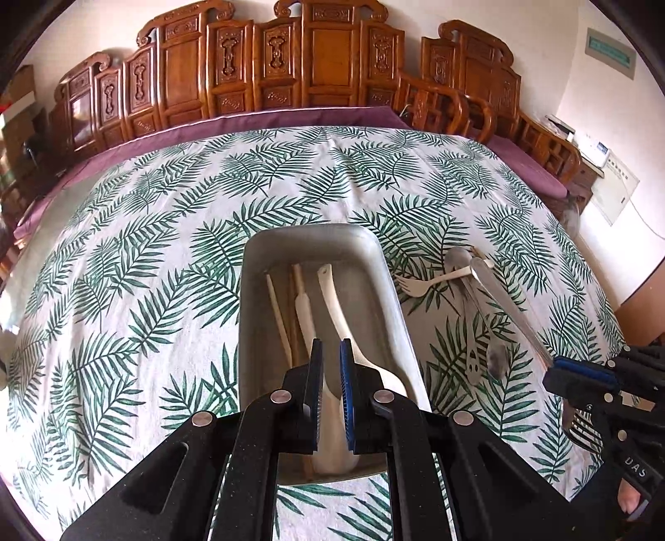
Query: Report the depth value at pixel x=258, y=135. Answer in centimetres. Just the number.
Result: 48.6
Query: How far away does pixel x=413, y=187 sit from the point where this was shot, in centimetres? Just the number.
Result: 38.9
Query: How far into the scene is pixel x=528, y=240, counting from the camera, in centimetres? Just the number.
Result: 34.5
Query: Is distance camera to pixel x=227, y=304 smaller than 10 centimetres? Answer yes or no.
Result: No.
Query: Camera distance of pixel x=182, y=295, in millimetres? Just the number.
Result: 244
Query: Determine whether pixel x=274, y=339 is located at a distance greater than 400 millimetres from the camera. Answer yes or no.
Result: No.
